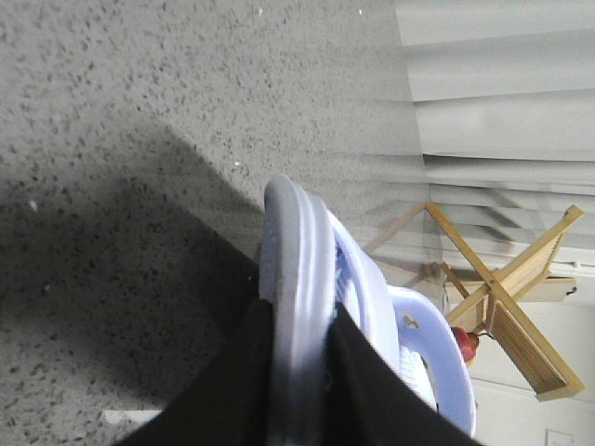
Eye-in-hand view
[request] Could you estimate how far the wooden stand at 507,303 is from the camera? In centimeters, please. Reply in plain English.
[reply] Measured from the camera, the wooden stand at 507,303 is 80.0 cm away.
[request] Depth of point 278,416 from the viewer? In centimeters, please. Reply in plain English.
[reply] From the viewpoint of this photo, point 278,416 is 9.0 cm away.
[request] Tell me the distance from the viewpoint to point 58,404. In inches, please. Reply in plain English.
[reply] Point 58,404 sits 5.6 in from the camera.
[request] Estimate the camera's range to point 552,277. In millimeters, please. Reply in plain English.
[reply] Point 552,277 appears at a camera distance of 1377 mm.
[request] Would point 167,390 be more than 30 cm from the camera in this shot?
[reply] no
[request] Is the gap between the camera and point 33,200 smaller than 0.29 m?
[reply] yes
